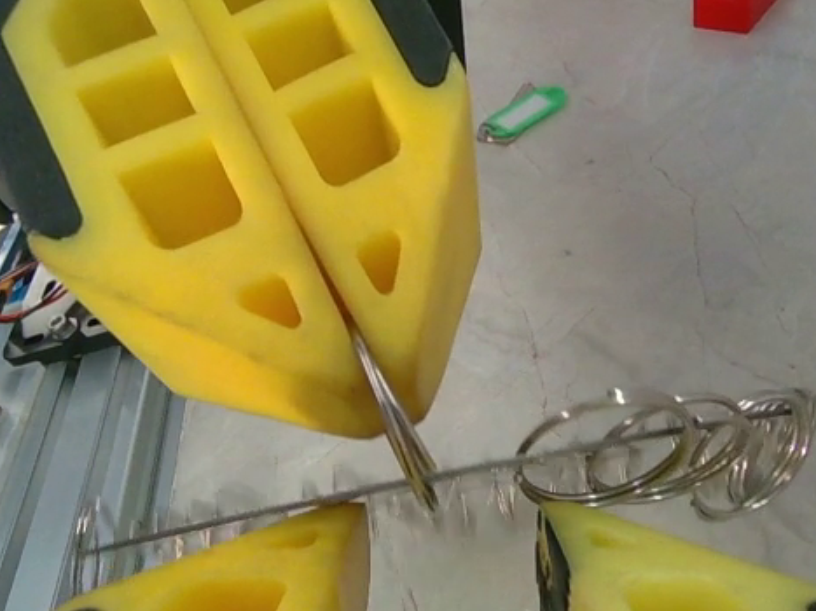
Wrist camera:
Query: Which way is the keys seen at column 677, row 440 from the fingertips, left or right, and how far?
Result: 7.3 cm right.
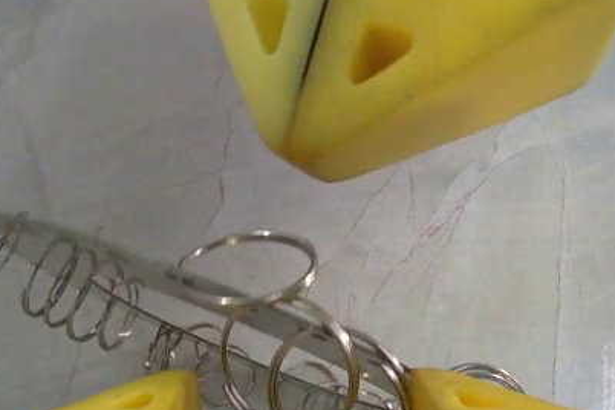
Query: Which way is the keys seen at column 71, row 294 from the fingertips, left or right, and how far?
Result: 9.0 cm left.
